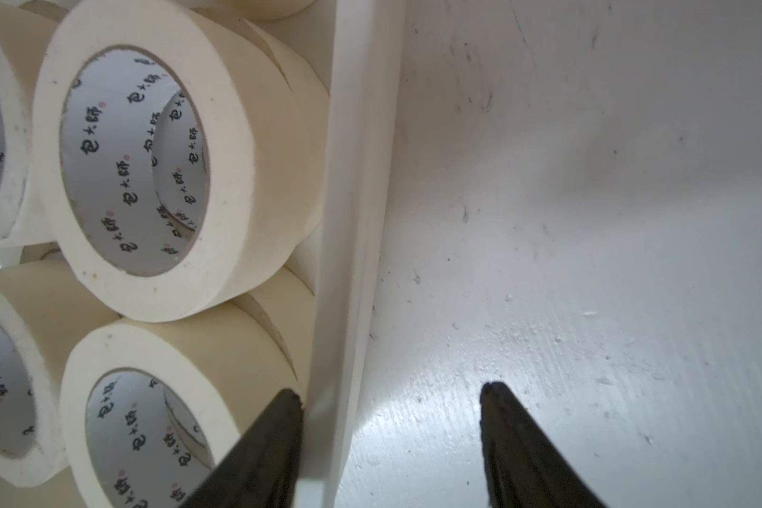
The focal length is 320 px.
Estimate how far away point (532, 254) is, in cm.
14.9
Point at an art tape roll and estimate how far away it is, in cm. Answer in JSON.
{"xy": [207, 363], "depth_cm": 12.4}
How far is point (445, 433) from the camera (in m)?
0.173
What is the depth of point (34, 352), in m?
0.152
